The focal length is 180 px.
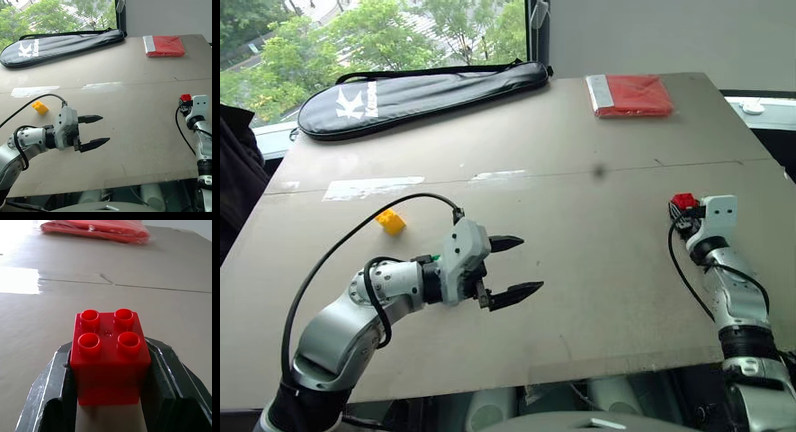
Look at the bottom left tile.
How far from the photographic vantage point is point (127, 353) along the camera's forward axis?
0.219ft

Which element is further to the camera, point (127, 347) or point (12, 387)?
point (12, 387)

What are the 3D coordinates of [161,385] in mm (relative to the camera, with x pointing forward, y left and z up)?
(61, -19, -20)

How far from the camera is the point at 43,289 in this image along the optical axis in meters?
0.179

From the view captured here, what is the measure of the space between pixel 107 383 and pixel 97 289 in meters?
0.135

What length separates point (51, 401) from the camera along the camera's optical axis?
5.6 cm

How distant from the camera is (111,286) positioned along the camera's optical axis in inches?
7.99

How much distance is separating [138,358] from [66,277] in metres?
0.167

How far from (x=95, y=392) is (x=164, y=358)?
0.035m

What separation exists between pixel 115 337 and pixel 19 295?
0.423 ft

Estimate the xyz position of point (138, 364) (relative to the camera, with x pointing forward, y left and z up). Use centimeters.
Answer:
(6.7, -1.2, -1.5)

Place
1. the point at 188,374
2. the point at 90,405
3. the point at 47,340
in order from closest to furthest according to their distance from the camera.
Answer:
the point at 188,374, the point at 90,405, the point at 47,340

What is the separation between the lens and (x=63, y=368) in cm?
6.4

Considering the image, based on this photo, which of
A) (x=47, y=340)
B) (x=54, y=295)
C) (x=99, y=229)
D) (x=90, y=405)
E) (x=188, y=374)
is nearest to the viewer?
(x=188, y=374)

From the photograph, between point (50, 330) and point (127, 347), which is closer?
point (127, 347)

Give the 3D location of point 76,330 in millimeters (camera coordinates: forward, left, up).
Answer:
(78, 13, -2)

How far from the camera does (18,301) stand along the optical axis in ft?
0.512

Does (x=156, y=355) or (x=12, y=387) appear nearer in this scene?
(x=156, y=355)

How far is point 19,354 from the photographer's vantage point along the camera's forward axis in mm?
111

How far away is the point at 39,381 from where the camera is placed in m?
0.061

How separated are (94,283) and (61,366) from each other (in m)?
0.152

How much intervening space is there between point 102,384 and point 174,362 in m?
0.031

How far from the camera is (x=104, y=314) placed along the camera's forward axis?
88mm
